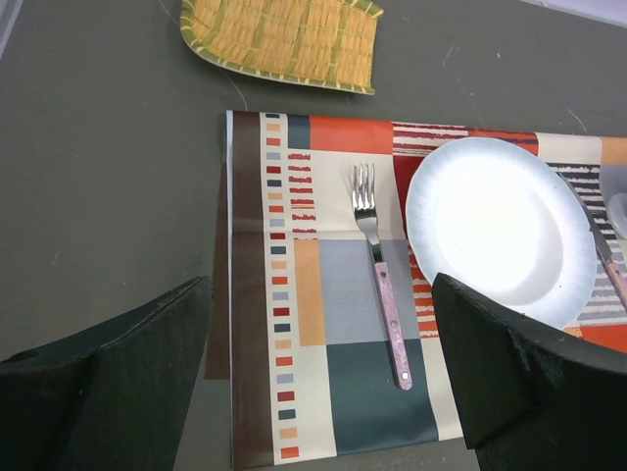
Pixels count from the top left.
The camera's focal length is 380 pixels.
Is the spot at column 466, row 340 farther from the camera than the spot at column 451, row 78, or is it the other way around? The spot at column 451, row 78 is deeper.
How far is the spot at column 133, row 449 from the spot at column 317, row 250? The distance is about 28.1 centimeters.
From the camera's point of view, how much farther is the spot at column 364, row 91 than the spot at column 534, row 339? 32.0 centimeters behind.
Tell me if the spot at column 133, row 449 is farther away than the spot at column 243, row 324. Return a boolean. False
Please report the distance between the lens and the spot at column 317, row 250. Around 36.5 centimeters.
